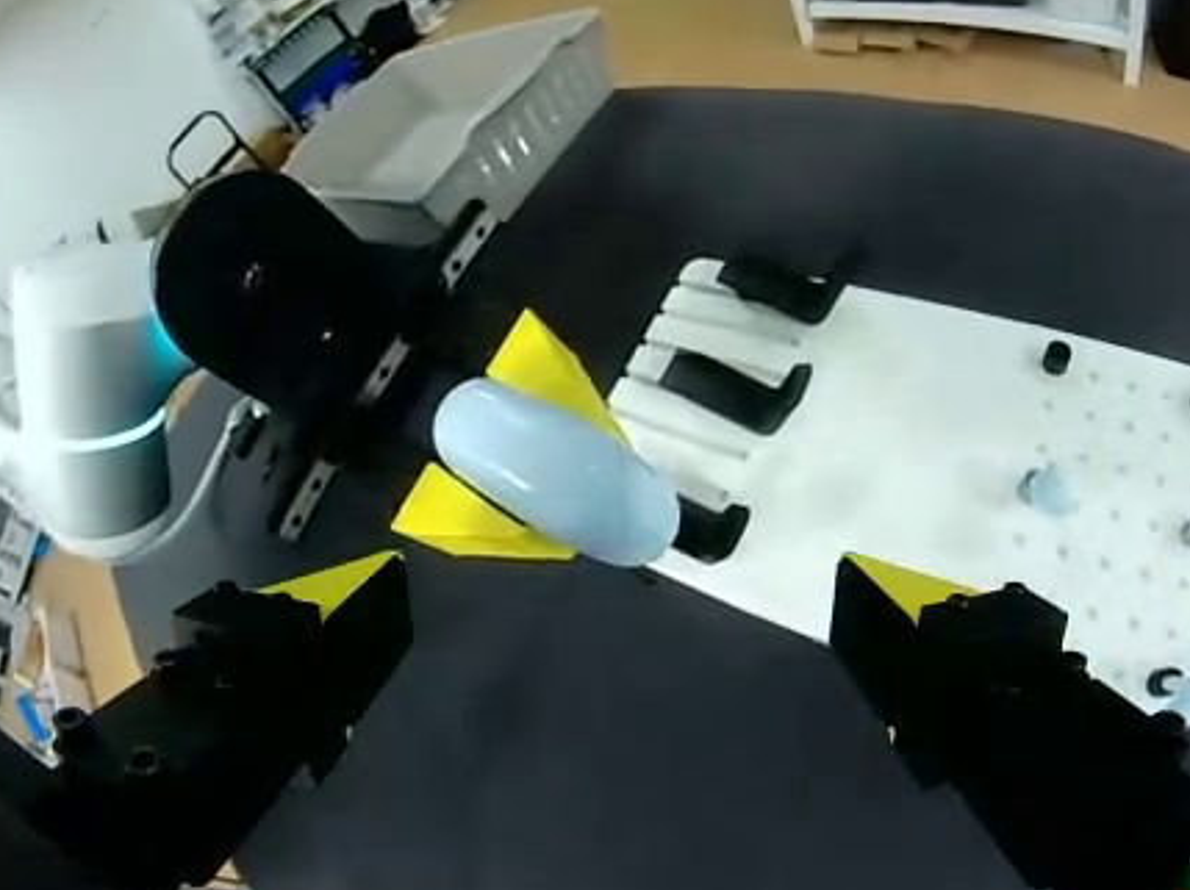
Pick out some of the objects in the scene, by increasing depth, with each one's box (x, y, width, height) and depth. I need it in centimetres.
black plastic handle: [660, 352, 153, 83], 24.9 cm
black plastic handle: [718, 250, 145, 74], 27.1 cm
white plastic bin: [286, 11, 327, 233], 59.0 cm

